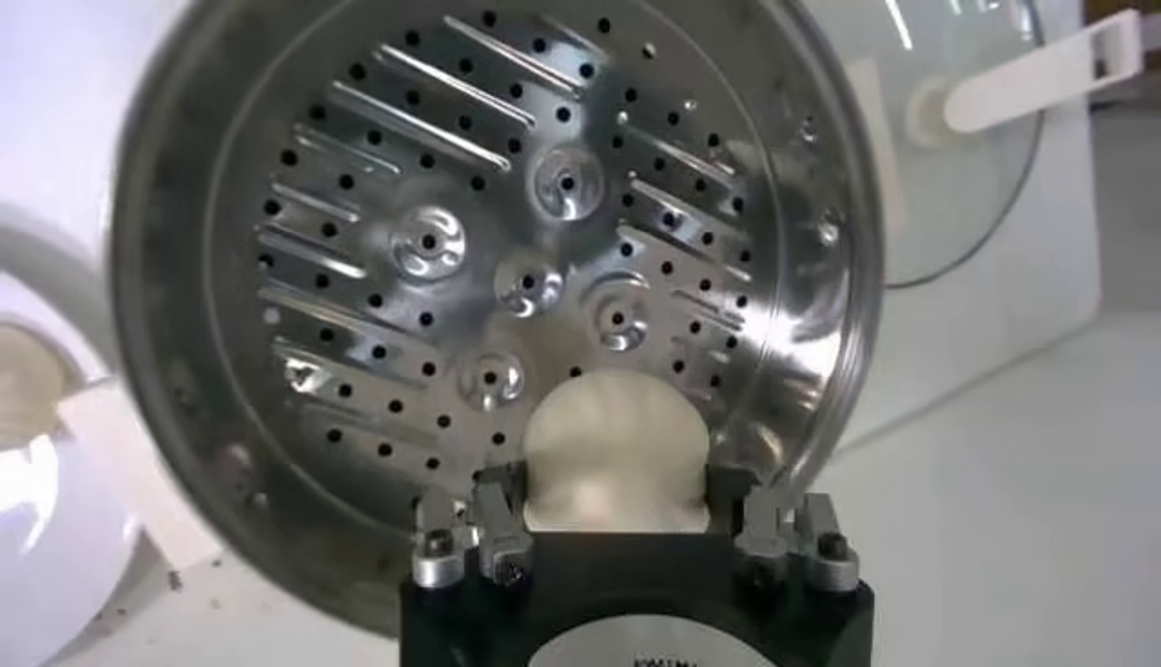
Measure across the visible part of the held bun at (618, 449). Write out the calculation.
Actual span ≈ 7.3 cm
Endpoints: (525, 449), (708, 449)
Span in pixels = 708 - 525 = 183 px
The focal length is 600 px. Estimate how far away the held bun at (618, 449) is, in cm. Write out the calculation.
Distance = focal length · actual span / span in pixels = 600 · 7.3 / 183 = 23.9 cm
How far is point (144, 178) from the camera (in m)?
0.189
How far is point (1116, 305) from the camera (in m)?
0.610
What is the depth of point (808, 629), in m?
0.134
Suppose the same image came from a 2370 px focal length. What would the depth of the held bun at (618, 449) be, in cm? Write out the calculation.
Distance = focal length · actual span / span in pixels = 2370 · 7.3 / 183 = 94.5 cm
